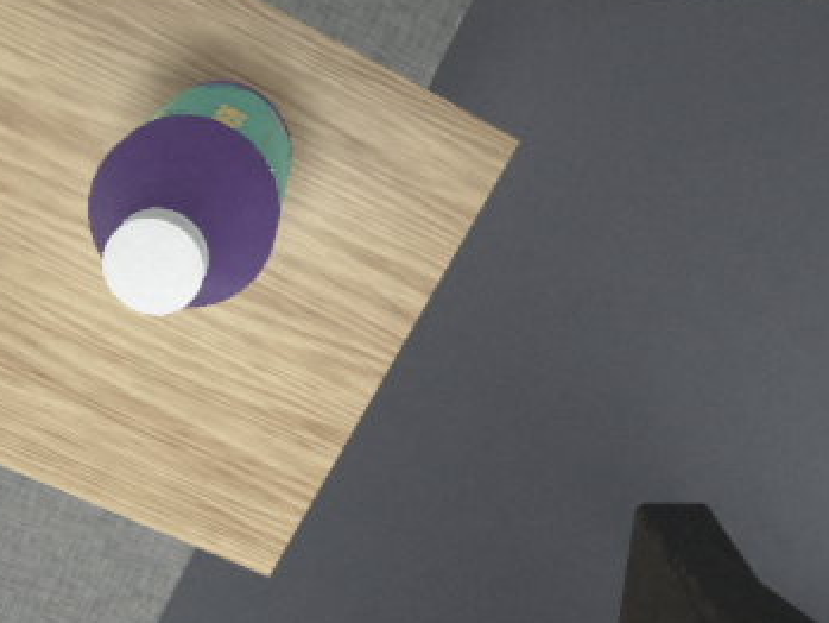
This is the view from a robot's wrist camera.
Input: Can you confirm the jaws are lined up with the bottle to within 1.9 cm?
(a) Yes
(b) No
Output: (b)
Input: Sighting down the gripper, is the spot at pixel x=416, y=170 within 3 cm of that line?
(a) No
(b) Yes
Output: (a)
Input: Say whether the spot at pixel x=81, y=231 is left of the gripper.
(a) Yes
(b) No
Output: (a)
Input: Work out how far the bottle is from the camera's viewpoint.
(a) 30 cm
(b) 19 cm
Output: (a)
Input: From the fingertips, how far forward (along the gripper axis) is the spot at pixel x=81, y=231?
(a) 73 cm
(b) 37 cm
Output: (b)
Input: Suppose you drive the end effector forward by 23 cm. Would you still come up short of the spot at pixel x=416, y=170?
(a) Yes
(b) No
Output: (a)
